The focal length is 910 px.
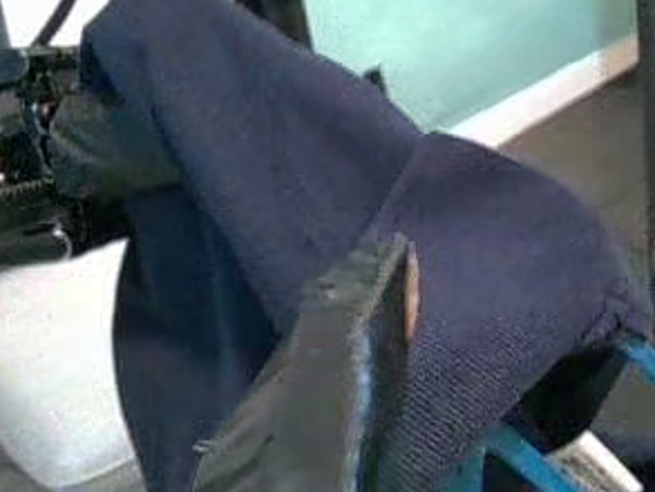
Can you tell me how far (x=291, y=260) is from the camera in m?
0.199

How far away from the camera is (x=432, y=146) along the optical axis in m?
0.204

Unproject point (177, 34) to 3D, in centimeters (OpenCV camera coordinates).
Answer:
(-3.4, -4.9, 21.3)

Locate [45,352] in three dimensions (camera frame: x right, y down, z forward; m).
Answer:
(-0.269, 0.100, 0.940)

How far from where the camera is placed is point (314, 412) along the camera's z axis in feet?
0.257

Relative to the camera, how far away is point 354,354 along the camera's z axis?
0.084 metres

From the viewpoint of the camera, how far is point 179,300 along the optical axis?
245 mm

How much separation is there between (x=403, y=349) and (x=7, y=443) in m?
0.820

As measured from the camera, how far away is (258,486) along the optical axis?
7.4cm

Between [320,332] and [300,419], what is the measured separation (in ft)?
0.035

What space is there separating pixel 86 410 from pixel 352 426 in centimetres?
81.9

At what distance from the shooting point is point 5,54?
24.5 centimetres

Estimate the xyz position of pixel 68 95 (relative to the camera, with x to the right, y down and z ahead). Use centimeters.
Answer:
(-6.5, -3.9, 23.9)

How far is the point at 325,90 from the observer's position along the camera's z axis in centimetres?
21.0

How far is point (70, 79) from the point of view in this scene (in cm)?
24.2
